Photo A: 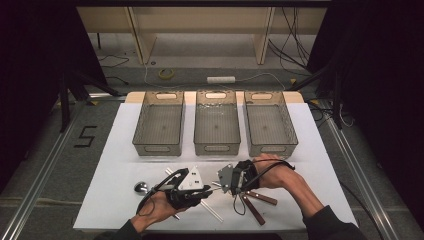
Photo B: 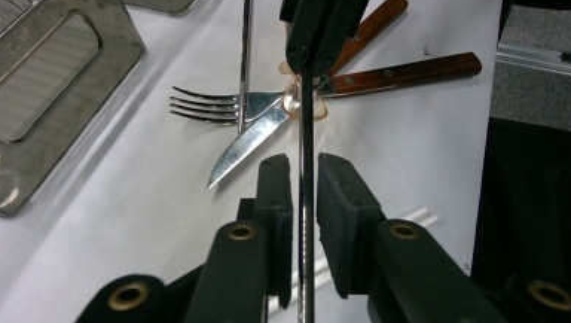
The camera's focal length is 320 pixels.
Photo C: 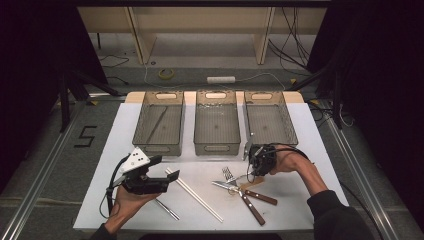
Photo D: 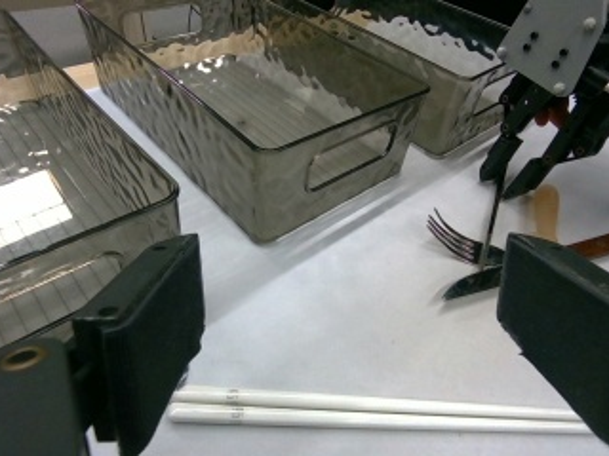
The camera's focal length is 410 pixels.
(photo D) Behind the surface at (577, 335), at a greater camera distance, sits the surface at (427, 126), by 284 mm.
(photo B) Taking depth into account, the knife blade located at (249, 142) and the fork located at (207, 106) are 42 mm apart.
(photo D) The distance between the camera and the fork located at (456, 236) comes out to 294 mm.
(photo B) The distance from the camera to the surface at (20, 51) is 156 mm.
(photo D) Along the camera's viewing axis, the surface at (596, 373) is 69 mm out.
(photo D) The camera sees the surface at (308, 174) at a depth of 254 mm.
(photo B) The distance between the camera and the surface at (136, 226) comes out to 180 mm.
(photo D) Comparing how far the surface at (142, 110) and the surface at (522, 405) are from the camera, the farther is the surface at (142, 110).
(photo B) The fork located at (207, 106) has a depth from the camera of 214 mm.
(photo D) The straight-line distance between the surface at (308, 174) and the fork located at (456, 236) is 120 mm.
